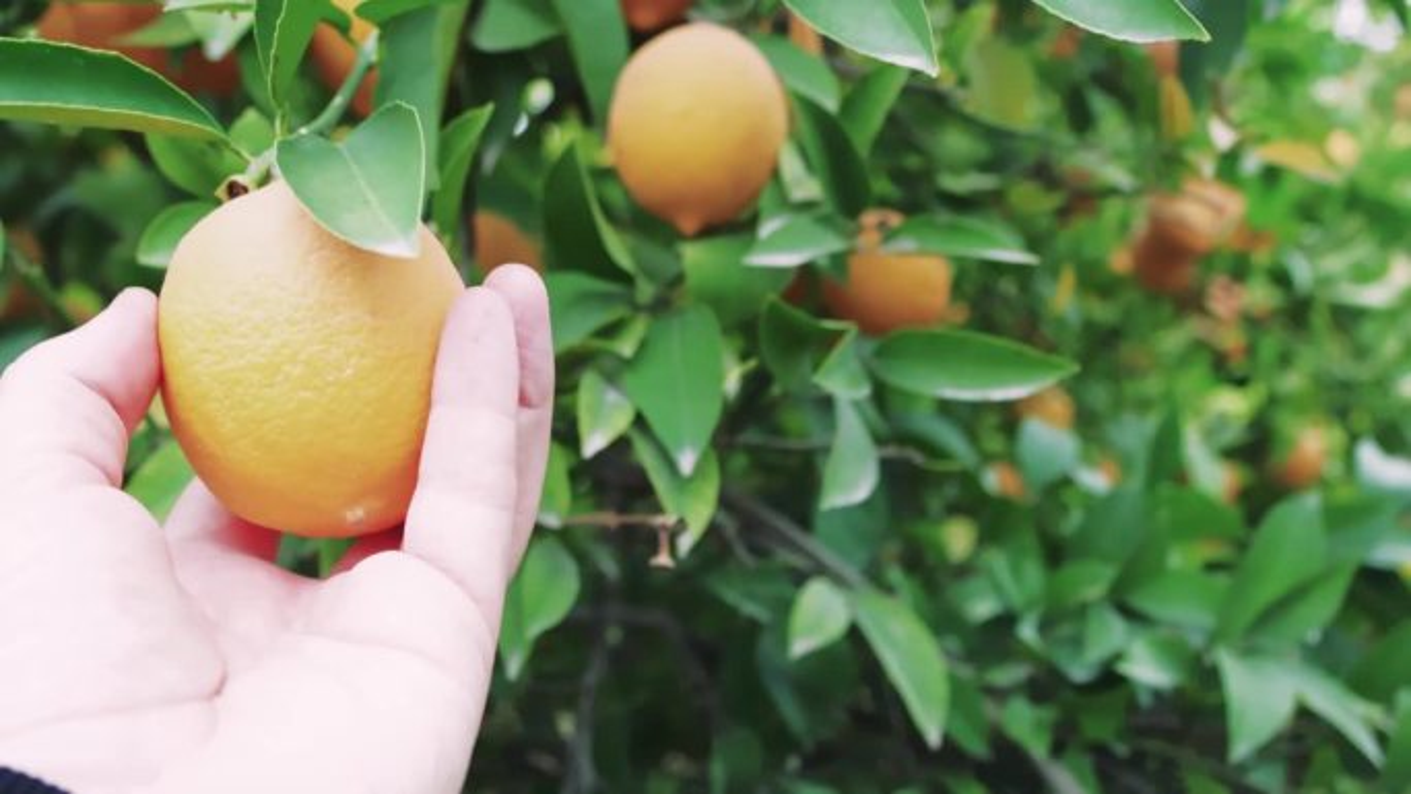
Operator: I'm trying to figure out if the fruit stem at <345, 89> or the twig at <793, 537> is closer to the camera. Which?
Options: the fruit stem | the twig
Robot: the fruit stem
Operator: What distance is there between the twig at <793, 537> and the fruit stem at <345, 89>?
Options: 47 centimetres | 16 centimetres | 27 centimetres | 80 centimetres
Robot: 27 centimetres
